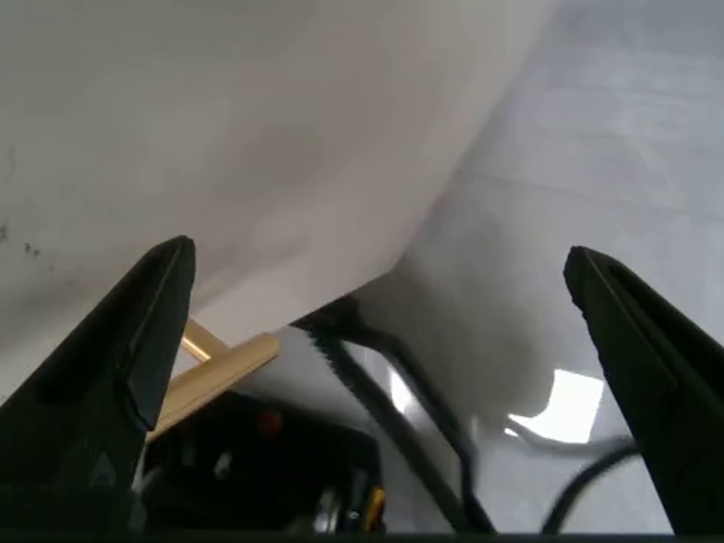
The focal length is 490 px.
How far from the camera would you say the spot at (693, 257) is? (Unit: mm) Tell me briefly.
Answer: About 610mm.
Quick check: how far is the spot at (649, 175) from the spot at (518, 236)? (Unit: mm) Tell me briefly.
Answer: Looks like 170mm.
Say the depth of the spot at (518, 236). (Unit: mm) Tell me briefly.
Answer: Close to 667mm.
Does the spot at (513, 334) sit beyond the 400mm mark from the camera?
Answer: Yes
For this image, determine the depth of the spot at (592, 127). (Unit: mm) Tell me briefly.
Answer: About 634mm.
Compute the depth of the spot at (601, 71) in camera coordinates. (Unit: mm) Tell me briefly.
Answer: Around 630mm.
